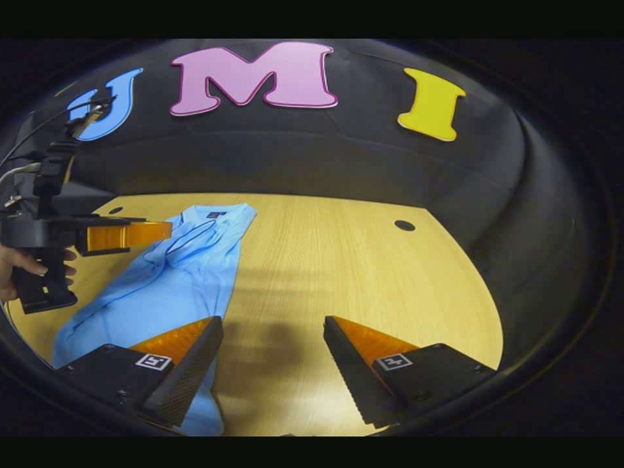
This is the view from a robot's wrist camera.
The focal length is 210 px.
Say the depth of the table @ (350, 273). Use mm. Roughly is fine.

337mm.

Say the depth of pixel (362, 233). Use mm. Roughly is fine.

460mm.

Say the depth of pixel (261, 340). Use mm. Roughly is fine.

210mm.

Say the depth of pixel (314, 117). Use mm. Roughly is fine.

416mm.

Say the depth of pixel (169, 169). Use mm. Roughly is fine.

495mm.

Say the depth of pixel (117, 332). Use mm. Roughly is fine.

154mm.

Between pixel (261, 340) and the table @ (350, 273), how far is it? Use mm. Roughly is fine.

185mm.

